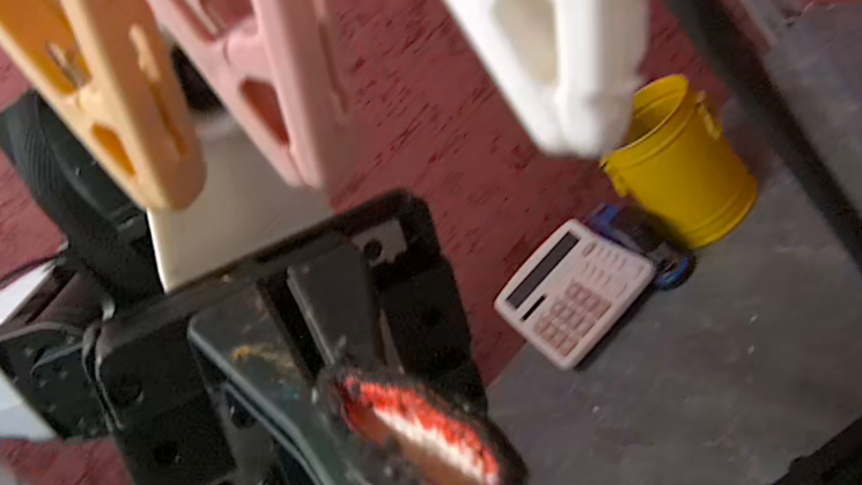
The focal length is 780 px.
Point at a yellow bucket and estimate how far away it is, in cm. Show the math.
Position in the image: (679, 171)
Endpoints: (626, 197), (723, 136)
Span in pixels = sqrt((723 - 626)**2 + (197 - 136)**2) = 115 px
Real span ~ 9.7 cm
Distance from the camera = focal length * real span / span in pixels = 780 * 9.7 / 115 = 65.8 cm
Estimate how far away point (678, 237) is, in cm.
70.8
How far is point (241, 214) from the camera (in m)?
0.21
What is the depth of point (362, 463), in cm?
14.0
